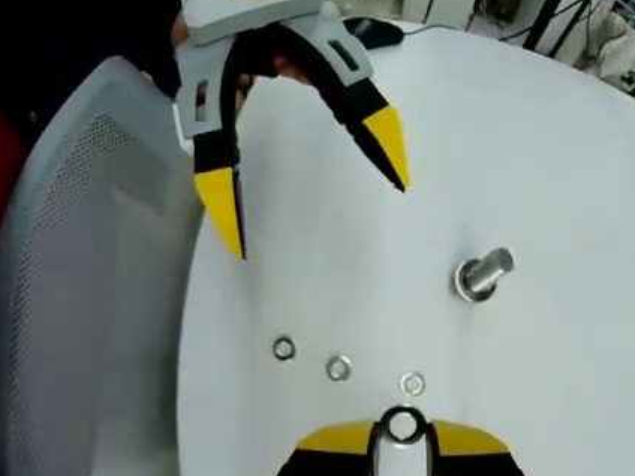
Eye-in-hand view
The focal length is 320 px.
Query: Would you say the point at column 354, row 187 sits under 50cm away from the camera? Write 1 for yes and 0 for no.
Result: 1
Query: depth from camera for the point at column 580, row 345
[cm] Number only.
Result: 20.2
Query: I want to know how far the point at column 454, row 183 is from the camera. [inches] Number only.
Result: 10.9
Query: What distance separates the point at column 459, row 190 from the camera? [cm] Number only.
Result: 27.3
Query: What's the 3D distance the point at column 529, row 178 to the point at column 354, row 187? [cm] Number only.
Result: 18.4
